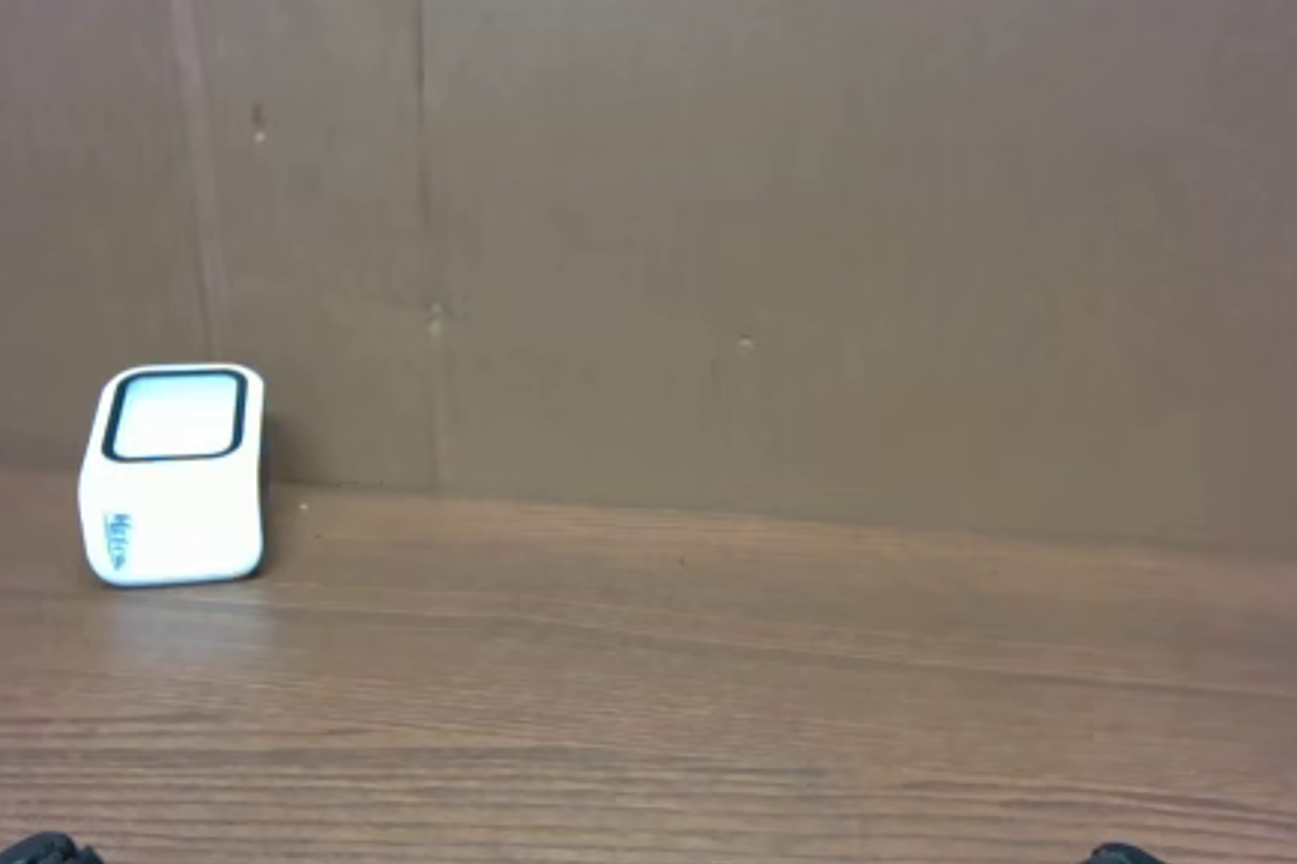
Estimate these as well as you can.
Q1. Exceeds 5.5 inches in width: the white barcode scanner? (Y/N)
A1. N

